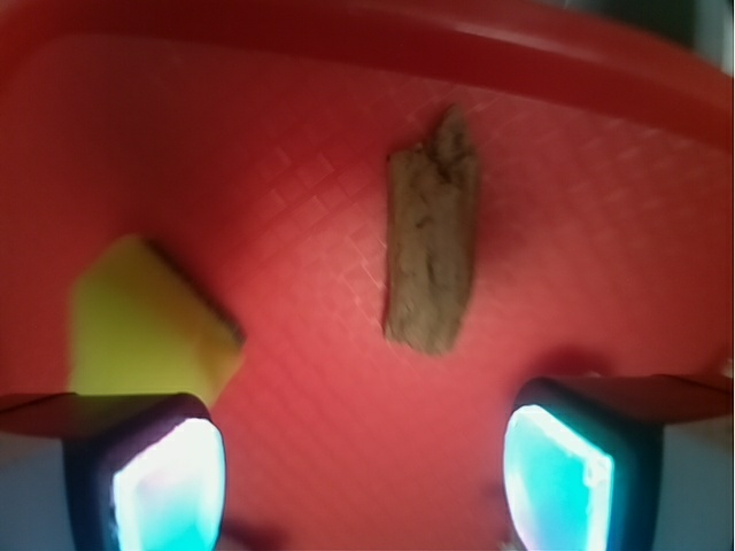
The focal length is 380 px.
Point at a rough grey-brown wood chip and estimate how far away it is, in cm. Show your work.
Pixel: (431, 258)
Edges: (427, 354), (435, 126)
Apparent size = √((435 − 427)² + (354 − 126)²) = 228 px
Actual size ≈ 6.0 cm
Depth = focal length × actual size / apparent size = 380 × 6.0 / 228 = 10.0 cm
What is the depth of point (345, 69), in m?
0.093
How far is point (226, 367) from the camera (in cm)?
10.2
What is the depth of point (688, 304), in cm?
11.1
